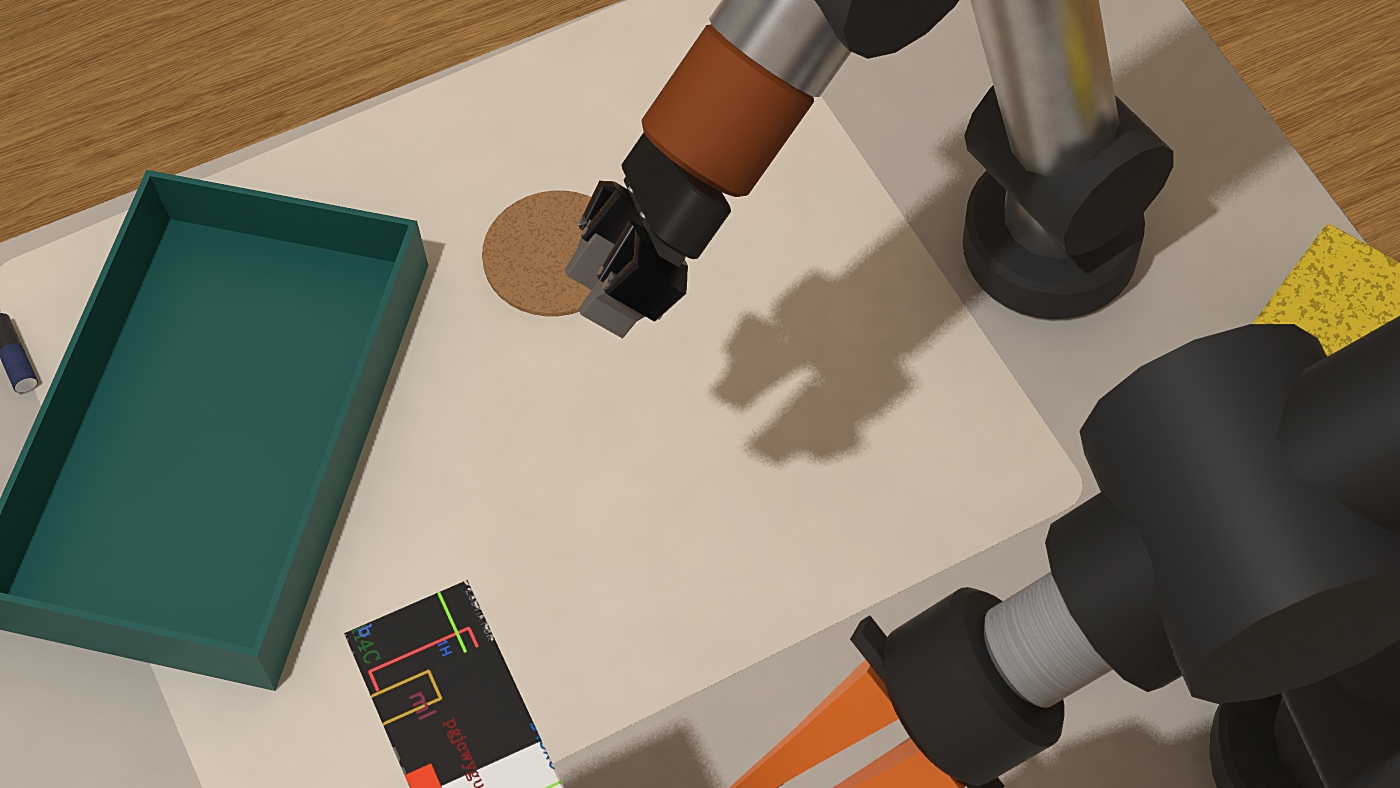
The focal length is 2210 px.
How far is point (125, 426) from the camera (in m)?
1.266
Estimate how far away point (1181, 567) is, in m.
0.800
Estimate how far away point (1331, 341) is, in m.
1.232
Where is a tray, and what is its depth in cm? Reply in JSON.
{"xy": [205, 427], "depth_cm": 126.4}
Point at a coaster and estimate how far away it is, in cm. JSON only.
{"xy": [536, 253], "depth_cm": 131.5}
